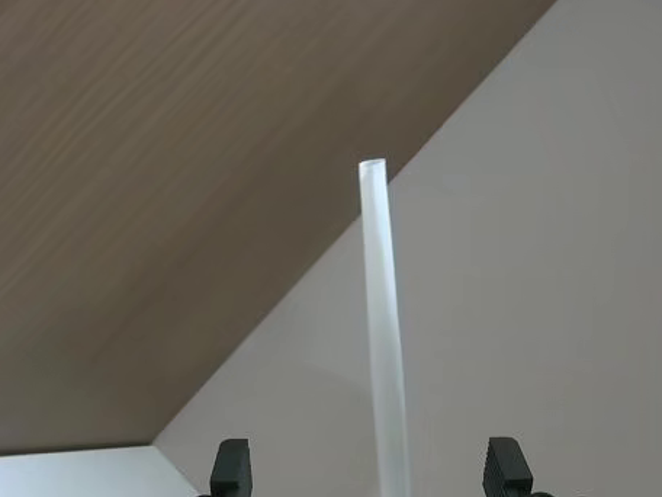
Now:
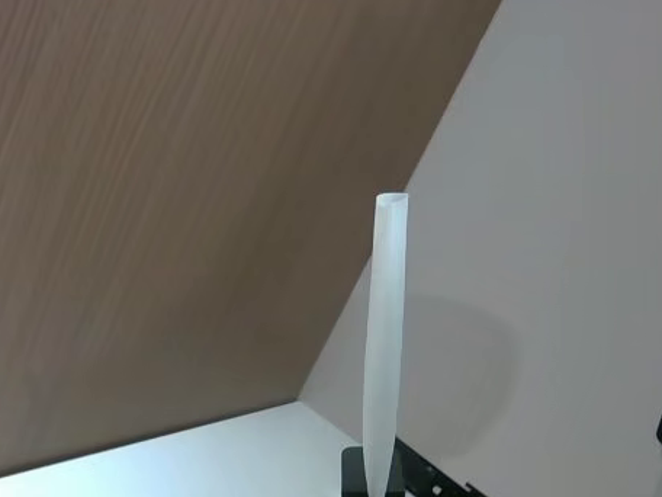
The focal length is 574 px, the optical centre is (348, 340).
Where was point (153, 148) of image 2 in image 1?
[112, 134]
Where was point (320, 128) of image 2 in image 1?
[273, 173]
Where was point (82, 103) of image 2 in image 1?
[57, 57]
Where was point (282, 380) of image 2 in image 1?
[144, 419]
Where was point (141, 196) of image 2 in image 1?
[79, 181]
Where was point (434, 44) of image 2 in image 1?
[390, 133]
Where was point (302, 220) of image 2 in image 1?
[225, 258]
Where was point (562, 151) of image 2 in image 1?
[476, 265]
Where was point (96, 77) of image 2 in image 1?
[85, 36]
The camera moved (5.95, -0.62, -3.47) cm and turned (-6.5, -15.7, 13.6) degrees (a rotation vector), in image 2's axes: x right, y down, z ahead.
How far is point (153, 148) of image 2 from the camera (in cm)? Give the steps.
Same point in image 1: (112, 134)
Lens distortion: small
Without the rotation = (112, 134) rotated by (6.5, 15.7, -13.6) degrees = (228, 120)
Shift in x = 228 - 153 = 75 px
Pixels from centre = 228 - 348 = -120 px
Depth = (focal length * move right - pixels from centre * move ahead) / shift = (574 * 5.95 - (-120) * (-3.47)) / 75 = (3415.3 - 416.4) / 75 = 2998.9 / 75 = 40.0 cm
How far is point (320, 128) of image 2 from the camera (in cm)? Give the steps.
Same point in image 1: (273, 173)
Lens distortion: small
Without the rotation = (273, 173) rotated by (6.5, 15.7, -13.6) degrees = (384, 106)
Shift in x = 384 - 320 = 64 px
Pixels from centre = 384 - 348 = 36 px
Depth = (focal length * move right - pixels from centre * move ahead) / shift = (574 * 5.95 - 36 * (-3.47)) / 64 = (3415.3 - (-124.92)) / 64 = 3540.22 / 64 = 55.3 cm
